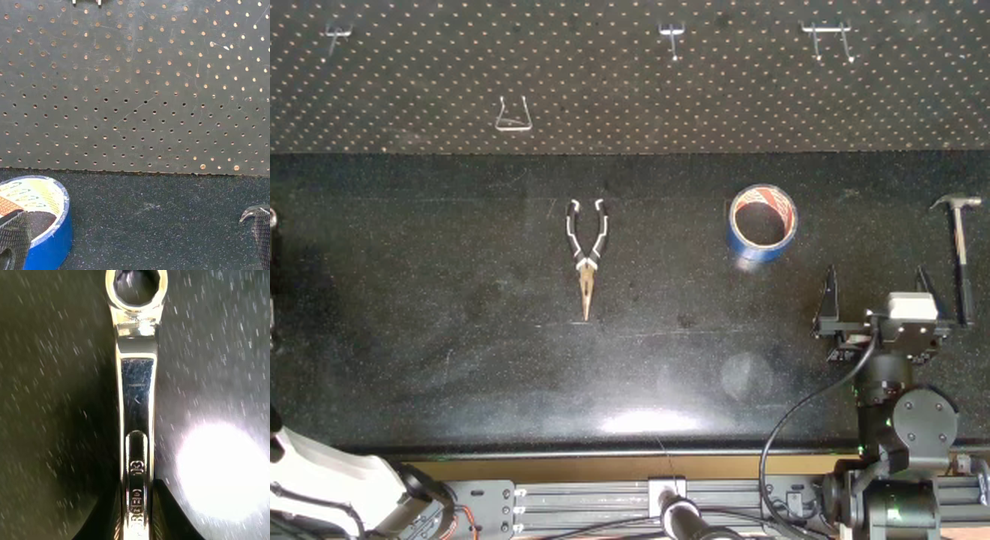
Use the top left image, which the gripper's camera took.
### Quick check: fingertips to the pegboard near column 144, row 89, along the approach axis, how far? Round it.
23 cm

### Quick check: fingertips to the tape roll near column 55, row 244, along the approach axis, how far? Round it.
7 cm

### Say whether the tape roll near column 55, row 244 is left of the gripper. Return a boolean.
true

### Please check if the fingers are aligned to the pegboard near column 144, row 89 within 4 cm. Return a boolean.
true

